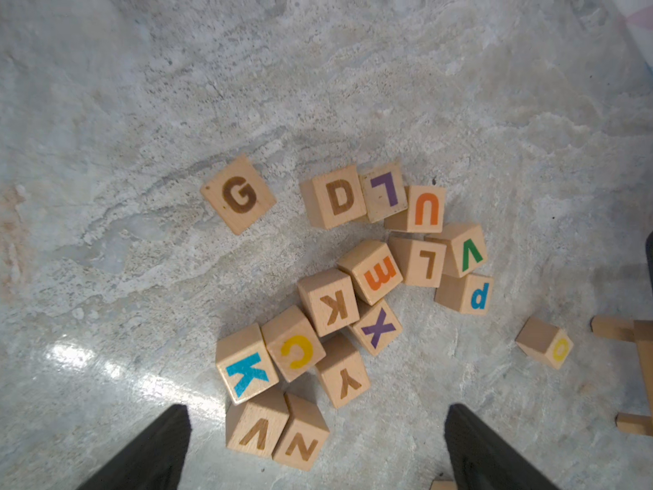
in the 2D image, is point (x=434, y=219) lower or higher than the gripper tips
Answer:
In the 2D image, point (x=434, y=219) appears higher than the gripper tips.
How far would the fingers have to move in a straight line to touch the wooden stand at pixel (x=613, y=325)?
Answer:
It's 38.2 centimeters.
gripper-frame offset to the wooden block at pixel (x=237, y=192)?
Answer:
Move the gripper 4.4 centimeters left, 4.8 centimeters up and 8.7 centimeters forward.
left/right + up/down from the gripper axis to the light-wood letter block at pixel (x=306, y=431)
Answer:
Shift 0.8 centimeters left and 9.3 centimeters down.
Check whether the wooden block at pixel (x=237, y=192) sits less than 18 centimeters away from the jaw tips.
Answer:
yes
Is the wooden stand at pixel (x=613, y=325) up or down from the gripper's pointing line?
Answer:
In the gripper's frame, pointing straight at the wooden stand at pixel (x=613, y=325) requires the gripper to move down.
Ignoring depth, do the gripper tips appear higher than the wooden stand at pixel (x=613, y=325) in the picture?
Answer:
No.
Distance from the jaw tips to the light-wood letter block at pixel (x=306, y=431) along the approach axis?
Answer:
Still 5.5 centimeters.
